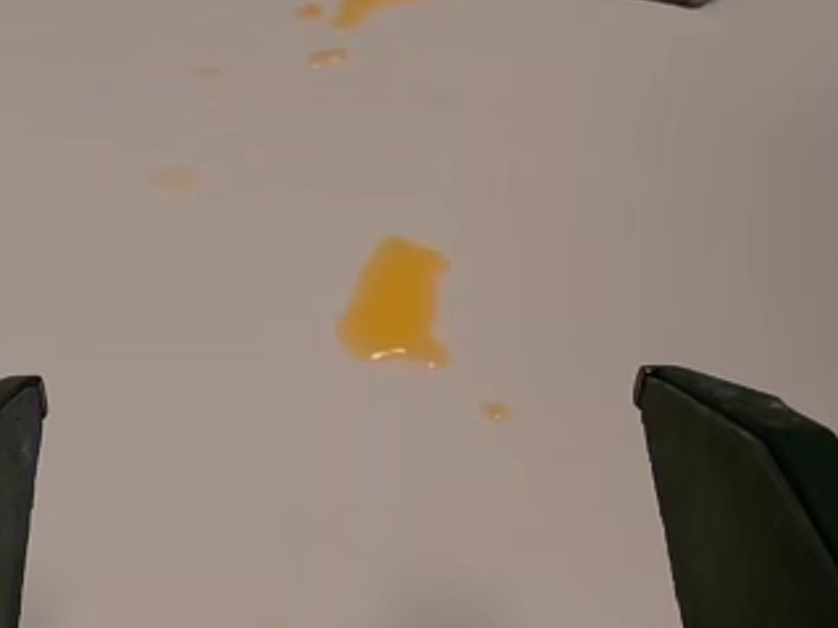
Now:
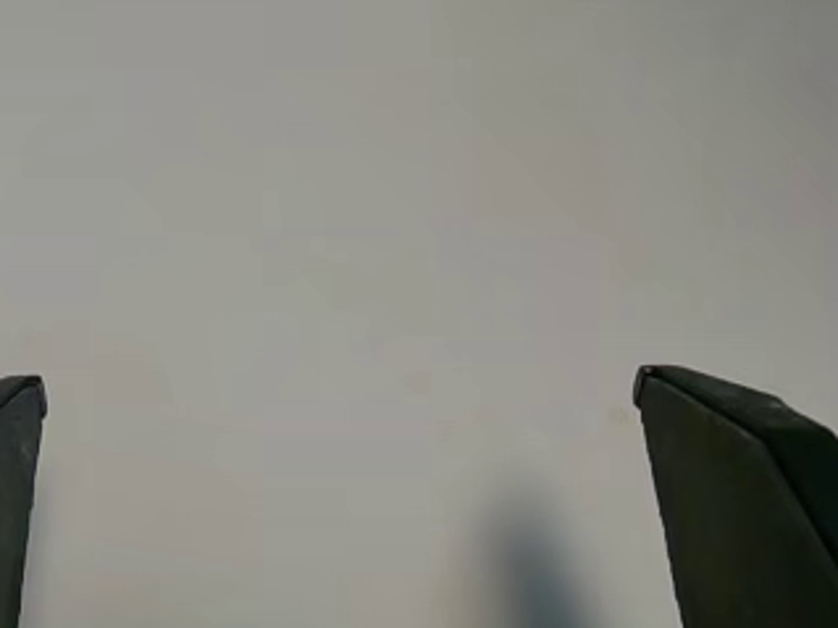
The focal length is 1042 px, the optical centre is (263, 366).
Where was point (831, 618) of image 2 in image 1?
on the gripper
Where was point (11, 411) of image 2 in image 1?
on the gripper
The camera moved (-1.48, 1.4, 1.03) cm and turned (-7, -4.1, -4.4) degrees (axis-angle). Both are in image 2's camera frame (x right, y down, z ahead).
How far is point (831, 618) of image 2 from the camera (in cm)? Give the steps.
Match in image 1: it moves with the camera, so can't triangulate
Depth by eye ≈ 8.5 cm
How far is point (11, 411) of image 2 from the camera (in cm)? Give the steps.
Match in image 1: it moves with the camera, so can't triangulate
Depth by eye ≈ 10.8 cm
